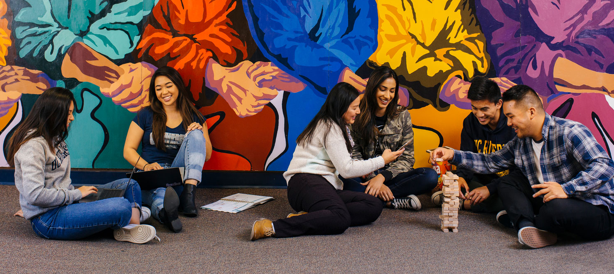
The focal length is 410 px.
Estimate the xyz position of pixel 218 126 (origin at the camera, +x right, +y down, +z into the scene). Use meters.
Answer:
(-0.77, -0.09, 3.54)

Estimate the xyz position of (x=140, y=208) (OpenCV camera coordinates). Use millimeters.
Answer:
(-939, 405, 2306)

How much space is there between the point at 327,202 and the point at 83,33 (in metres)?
2.72

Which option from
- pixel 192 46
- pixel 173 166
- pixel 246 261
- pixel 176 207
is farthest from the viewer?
pixel 192 46

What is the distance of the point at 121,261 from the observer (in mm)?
1800

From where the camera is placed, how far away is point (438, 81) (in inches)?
132

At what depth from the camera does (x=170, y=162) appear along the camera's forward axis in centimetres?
304

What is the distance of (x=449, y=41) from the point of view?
3334 mm

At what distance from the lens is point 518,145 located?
7.60 ft

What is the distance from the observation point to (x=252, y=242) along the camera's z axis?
208 cm

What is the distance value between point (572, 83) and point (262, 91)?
252 cm

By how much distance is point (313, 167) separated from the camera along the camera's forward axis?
8.05 ft

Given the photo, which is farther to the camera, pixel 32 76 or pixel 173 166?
pixel 32 76

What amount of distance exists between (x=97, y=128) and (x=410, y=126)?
2.64 m

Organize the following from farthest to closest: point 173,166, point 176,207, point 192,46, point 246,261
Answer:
1. point 192,46
2. point 173,166
3. point 176,207
4. point 246,261

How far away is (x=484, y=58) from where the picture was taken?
3.31 m

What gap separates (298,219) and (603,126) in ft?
8.86

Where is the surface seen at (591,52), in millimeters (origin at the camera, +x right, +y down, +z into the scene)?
(2260, -667, 3198)

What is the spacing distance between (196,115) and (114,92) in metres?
0.86

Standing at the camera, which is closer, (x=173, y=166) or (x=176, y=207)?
(x=176, y=207)

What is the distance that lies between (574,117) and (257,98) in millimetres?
2606

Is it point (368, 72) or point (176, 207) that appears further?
point (368, 72)

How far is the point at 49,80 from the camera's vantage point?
11.7 ft
